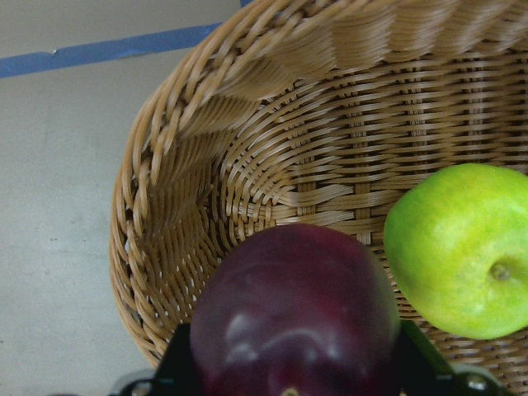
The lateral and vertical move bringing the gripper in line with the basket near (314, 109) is 1 in to the right and 4 in up.
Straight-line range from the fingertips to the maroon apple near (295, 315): 2 in.
